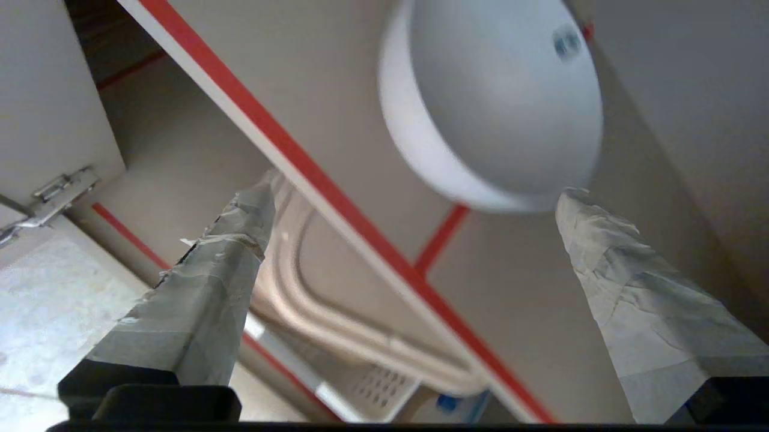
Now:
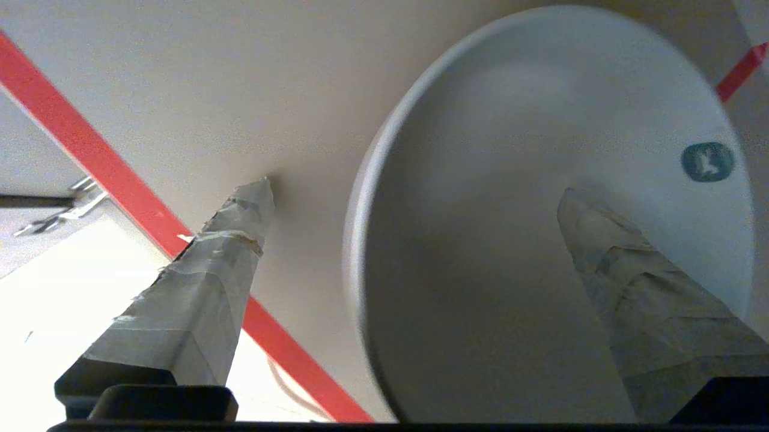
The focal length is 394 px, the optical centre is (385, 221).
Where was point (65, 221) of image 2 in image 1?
[21, 233]
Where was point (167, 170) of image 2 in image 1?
[247, 61]
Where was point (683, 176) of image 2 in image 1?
[557, 54]
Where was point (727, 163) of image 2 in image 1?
[576, 42]
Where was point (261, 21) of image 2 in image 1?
out of view
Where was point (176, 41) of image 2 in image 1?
out of view
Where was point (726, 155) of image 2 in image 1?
[574, 38]
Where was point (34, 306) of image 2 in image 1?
out of view
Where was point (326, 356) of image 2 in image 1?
[358, 198]
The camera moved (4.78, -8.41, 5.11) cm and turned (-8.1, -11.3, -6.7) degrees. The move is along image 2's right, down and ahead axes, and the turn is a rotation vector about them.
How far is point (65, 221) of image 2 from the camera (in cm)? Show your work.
Match in image 1: (21, 233)
Lens distortion: small
Without the rotation = (21, 233) rotated by (8.1, 11.3, 6.7) degrees = (145, 146)
Disparity in x = 145 - 65 = 80 px
Pixels from centre = 145 - 385 = -240 px
Depth = (focal length × move right - pixels from centre × move ahead) / disparity = (394 × 4.78 - (-240) × 5.11) / 80 = (1883.32 - (-1226.4)) / 80 = 3109.72 / 80 = 38.9 cm
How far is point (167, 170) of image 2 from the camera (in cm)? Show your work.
Match in image 1: (247, 61)
Lens distortion: small
Without the rotation = (247, 61) rotated by (8.1, 11.3, 6.7) degrees = (346, -11)
Disparity in y = -11 - 170 = -181 px
Pixels from centre = -11 - 221 = -232 px
Depth = (focal length × move down - pixels from centre × move ahead) / disparity = (394 × (-8.41) - (-232) × 5.11) / (-181) = (-3313.54 - (-1185.52)) / (-181) = -2128.02 / (-181) = 11.8 cm
